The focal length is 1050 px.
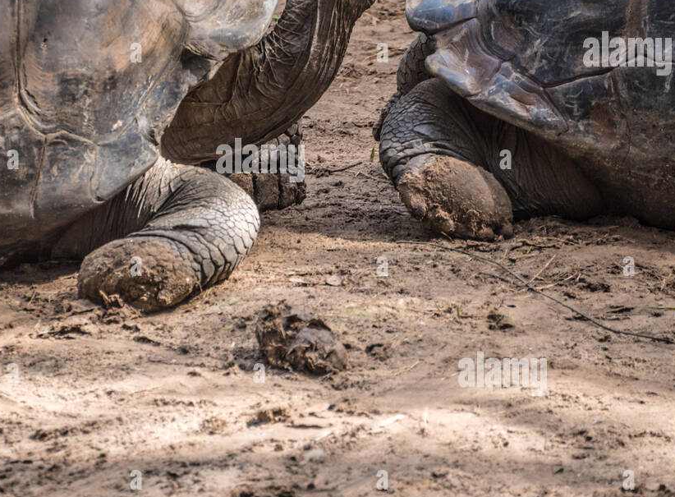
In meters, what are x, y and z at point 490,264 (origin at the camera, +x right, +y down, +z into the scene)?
(0.62, 0.06, 4.37)

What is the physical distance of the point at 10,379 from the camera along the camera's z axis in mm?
3321

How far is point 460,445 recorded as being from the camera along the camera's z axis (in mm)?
2799

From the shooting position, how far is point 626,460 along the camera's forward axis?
275 cm

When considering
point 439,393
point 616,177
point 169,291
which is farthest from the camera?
point 616,177

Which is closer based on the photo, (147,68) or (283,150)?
(147,68)

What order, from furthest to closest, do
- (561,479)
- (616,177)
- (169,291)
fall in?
(616,177) → (169,291) → (561,479)

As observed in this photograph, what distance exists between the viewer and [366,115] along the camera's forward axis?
22.6 feet

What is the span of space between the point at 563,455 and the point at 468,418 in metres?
0.30

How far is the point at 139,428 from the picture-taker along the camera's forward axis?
116 inches

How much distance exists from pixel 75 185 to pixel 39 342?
0.70m

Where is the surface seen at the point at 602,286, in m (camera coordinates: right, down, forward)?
(1.02, 0.14, 4.14)

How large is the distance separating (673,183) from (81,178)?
2.49 m

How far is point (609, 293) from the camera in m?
4.08

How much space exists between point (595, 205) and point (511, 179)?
40 centimetres

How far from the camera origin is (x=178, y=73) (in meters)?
4.26

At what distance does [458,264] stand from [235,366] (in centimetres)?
132

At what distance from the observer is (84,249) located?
4.38 m

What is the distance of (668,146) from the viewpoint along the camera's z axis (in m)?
4.52

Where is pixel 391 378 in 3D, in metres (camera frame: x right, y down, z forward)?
(0.16, 0.40, 3.28)

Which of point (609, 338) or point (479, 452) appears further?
point (609, 338)

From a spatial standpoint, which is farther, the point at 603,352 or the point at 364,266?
the point at 364,266

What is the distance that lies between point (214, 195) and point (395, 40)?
3.85 m
